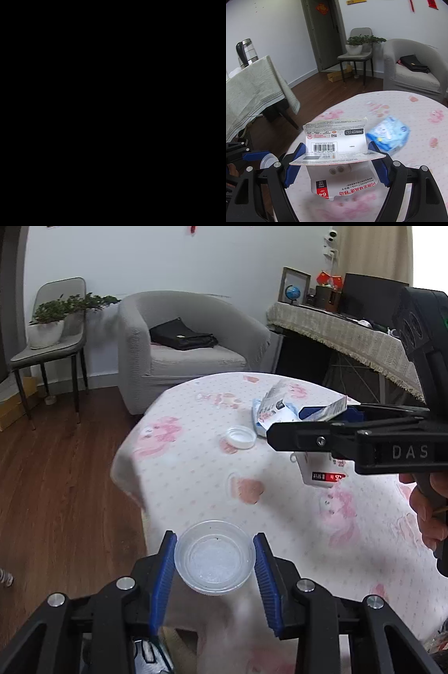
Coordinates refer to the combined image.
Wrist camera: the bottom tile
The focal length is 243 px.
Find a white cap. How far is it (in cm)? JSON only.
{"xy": [240, 438], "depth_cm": 25.1}
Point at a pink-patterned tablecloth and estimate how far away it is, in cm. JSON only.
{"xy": [295, 523], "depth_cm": 18.2}
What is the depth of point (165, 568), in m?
0.093
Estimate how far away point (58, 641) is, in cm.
4.5
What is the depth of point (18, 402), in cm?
111.3
